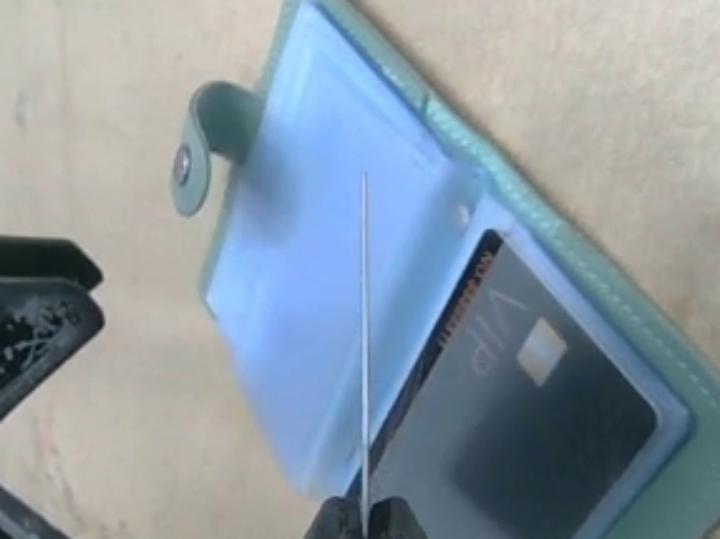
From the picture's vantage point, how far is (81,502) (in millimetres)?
407

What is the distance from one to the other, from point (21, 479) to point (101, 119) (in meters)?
0.203

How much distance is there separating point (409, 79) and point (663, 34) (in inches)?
2.37

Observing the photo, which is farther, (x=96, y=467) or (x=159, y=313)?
(x=96, y=467)

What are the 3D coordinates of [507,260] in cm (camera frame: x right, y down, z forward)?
(2.8, -0.1, 19.2)

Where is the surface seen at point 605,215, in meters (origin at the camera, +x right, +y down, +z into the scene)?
(0.045, -0.010, 0.182)

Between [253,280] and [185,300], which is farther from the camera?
[185,300]

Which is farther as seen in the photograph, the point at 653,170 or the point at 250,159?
the point at 250,159

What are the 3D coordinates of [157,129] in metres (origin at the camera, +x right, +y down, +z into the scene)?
(-0.064, -0.043, 0.322)

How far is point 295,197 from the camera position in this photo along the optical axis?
247 mm

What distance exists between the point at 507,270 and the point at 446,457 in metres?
0.044

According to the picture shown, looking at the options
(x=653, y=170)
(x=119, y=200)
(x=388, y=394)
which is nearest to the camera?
(x=653, y=170)

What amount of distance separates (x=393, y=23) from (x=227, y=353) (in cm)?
11.6

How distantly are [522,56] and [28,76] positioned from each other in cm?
26.6

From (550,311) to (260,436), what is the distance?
0.127 meters

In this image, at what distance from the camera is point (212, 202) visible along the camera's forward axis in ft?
0.975

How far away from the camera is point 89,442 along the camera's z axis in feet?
1.286

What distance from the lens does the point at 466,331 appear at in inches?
7.92

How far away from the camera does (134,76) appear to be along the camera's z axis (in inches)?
13.00

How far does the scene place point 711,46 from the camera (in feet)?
0.536

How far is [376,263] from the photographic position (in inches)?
8.73

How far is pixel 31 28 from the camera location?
0.400m

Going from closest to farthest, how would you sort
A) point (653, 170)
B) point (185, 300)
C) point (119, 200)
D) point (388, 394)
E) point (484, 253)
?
point (653, 170), point (484, 253), point (388, 394), point (185, 300), point (119, 200)
